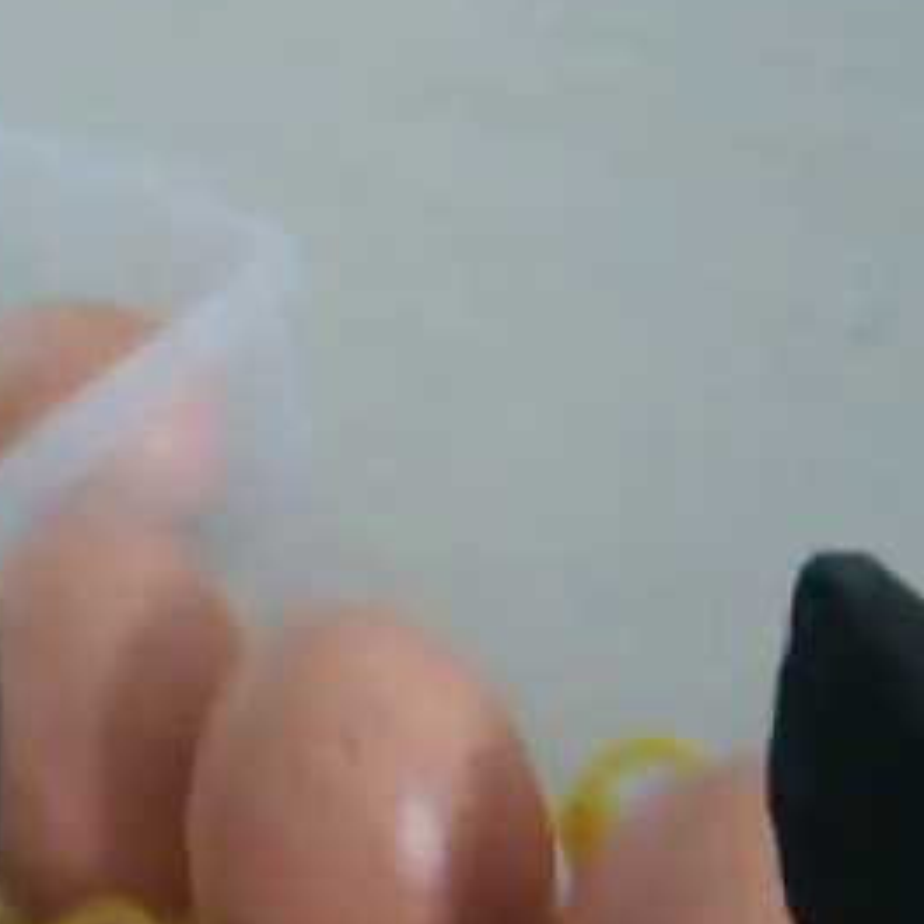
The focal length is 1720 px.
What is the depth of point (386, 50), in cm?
49.7
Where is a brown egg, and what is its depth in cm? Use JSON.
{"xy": [369, 824], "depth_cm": 19.1}
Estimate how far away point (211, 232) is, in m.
0.328
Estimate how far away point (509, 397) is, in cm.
35.2
